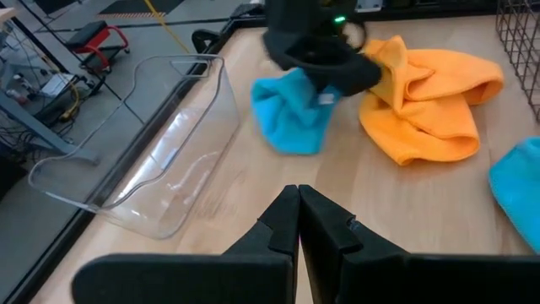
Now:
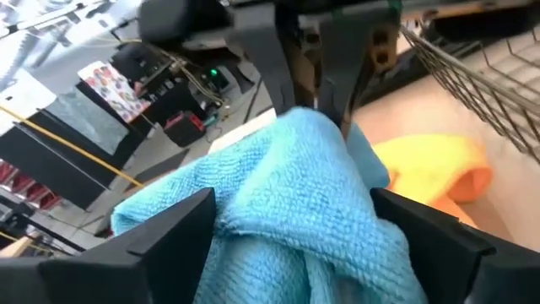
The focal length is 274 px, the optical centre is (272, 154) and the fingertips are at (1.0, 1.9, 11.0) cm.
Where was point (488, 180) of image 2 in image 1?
[494, 94]
